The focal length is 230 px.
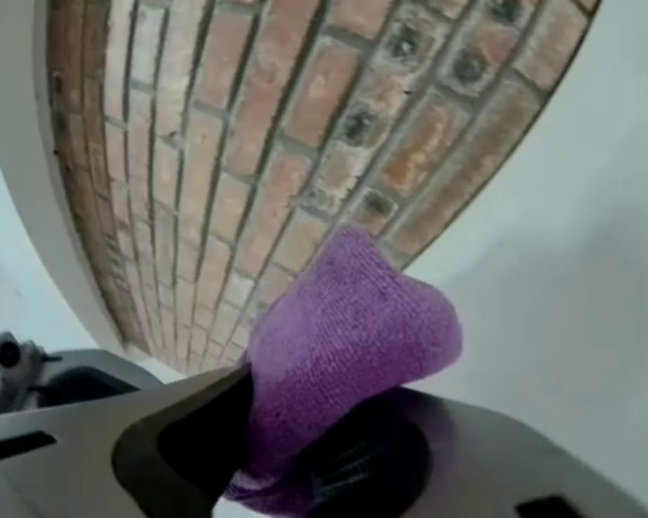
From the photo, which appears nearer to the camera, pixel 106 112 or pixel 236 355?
pixel 106 112

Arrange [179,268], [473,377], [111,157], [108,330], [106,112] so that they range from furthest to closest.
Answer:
[108,330]
[179,268]
[111,157]
[106,112]
[473,377]

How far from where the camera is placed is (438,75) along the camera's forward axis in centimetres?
18.5

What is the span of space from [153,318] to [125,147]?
604 mm

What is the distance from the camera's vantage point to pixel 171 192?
318mm

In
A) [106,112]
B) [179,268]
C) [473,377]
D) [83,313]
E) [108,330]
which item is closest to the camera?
[473,377]

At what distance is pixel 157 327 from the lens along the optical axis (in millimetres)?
691

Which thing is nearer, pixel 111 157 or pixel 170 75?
pixel 170 75

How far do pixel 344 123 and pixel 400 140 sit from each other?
61mm

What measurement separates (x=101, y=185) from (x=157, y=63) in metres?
0.296

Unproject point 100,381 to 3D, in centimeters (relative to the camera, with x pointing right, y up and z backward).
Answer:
(-14.4, -8.6, -10.2)

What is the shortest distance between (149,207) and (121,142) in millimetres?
127

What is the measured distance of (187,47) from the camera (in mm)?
183

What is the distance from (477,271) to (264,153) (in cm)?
26.5

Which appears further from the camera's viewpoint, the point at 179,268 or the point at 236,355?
the point at 236,355

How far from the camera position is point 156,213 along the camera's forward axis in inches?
13.87

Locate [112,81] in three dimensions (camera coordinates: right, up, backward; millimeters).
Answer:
(-295, 265, -202)

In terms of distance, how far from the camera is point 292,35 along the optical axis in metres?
0.176

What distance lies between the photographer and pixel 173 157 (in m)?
0.279

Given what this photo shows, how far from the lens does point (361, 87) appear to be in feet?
0.672

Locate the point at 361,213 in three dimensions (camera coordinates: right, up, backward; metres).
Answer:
(0.048, 0.056, -0.295)

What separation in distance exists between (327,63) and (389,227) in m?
0.201

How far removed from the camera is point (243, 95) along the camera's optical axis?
0.719 ft
